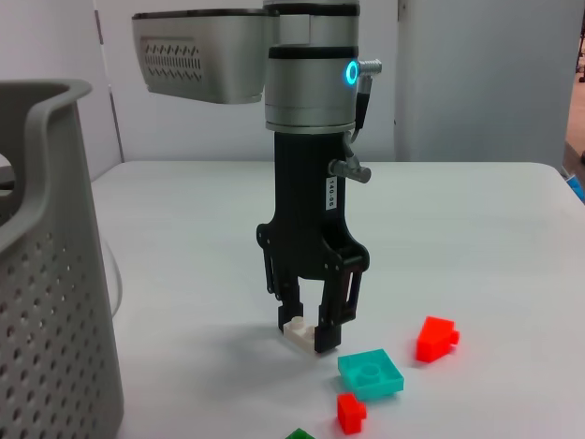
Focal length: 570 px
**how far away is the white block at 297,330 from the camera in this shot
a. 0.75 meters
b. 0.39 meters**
b.

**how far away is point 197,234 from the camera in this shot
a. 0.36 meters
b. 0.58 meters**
b.

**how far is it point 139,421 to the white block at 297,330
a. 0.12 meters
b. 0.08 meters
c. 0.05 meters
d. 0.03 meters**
a.

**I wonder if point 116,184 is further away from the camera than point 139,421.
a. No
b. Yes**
b.

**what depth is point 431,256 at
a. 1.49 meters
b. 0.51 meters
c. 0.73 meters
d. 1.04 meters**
b.

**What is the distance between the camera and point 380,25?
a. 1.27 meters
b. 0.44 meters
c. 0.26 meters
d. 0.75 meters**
d.

